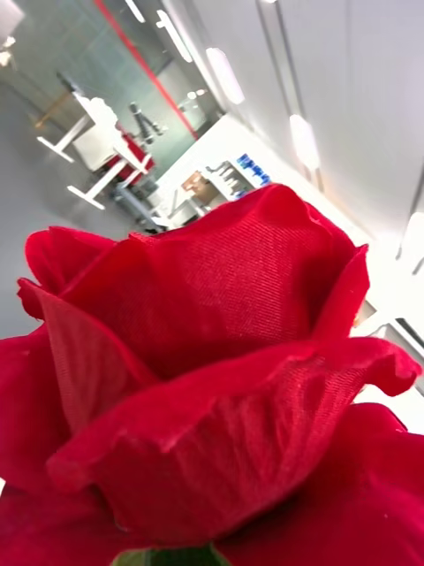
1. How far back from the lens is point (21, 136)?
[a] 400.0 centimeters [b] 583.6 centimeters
a
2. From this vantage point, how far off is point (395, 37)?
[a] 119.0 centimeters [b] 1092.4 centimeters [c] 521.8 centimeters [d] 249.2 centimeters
d
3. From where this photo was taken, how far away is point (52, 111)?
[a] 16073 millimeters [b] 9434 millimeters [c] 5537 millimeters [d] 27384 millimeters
c
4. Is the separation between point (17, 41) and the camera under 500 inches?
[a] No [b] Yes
b
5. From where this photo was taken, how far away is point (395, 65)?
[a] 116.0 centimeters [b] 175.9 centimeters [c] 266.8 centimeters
c
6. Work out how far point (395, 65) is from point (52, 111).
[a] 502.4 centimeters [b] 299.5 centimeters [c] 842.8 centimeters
a
